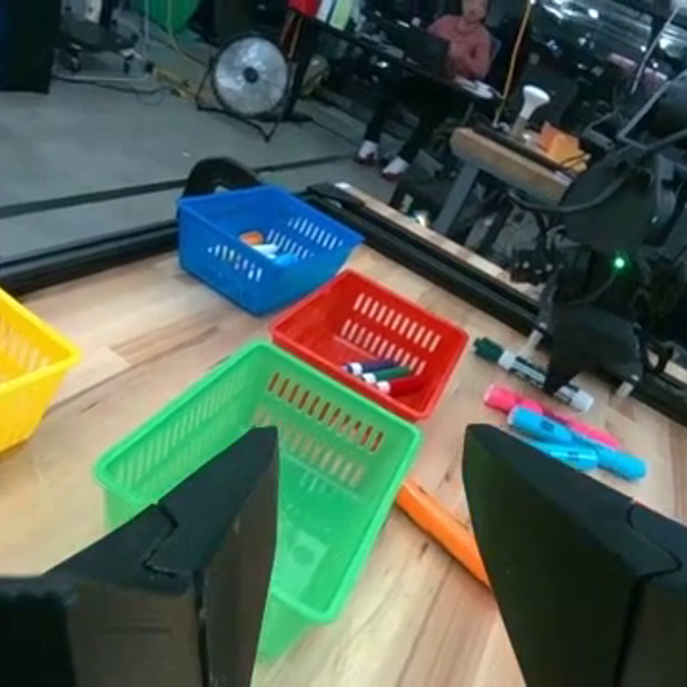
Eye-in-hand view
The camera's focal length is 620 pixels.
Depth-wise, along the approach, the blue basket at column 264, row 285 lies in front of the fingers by 37.6cm.
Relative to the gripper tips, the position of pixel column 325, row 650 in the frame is lower.
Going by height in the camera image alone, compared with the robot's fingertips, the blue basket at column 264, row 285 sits higher.
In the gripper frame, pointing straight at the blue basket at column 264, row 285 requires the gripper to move down.
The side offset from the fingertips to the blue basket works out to 5.6cm left.
